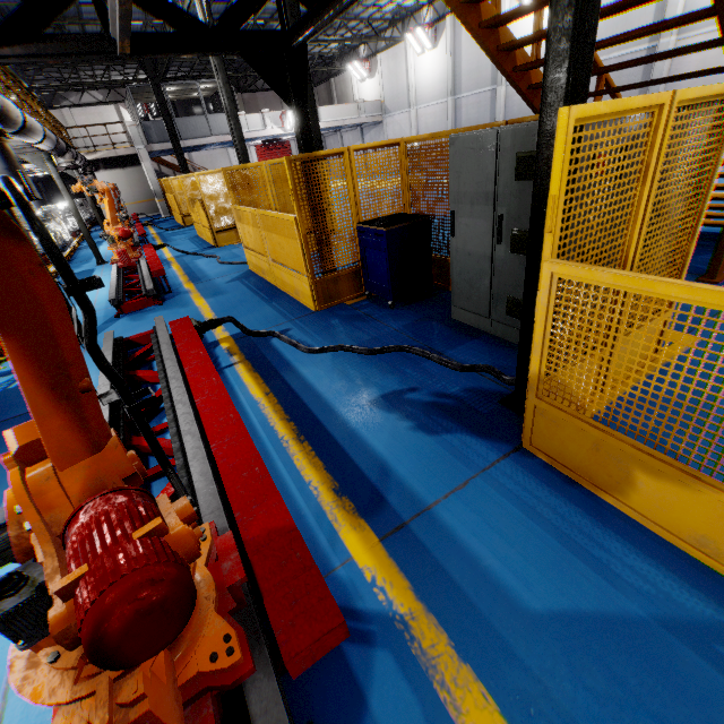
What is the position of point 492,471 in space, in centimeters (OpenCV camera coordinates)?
(99, 82, 273)

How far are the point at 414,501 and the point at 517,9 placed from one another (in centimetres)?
484

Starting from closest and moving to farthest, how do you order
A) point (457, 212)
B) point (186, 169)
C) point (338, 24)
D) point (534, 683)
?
point (534, 683) < point (457, 212) < point (186, 169) < point (338, 24)

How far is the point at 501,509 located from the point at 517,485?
248 millimetres

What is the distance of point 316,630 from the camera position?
1433 mm

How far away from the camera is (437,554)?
7.38 feet

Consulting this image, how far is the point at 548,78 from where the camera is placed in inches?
83.0

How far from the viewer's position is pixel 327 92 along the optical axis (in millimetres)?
35375

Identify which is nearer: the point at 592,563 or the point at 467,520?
the point at 592,563

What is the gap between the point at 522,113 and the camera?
2000 cm

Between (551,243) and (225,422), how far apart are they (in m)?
2.48

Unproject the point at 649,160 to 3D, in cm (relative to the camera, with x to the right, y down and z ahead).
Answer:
(183, -129, 230)

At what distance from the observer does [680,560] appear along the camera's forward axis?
203 centimetres

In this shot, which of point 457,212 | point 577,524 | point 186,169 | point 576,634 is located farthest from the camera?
point 186,169

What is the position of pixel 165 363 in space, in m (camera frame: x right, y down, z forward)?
(-2.29, 0.02, 4.23)

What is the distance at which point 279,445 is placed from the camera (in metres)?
3.32

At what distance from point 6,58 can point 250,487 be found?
15.7 feet

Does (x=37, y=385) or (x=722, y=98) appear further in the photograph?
(x=722, y=98)

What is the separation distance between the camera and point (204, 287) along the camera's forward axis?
8180 millimetres

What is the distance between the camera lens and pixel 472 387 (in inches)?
144

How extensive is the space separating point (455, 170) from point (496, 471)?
3.23 metres

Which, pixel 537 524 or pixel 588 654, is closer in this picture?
pixel 588 654

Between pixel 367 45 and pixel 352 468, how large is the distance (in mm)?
35978
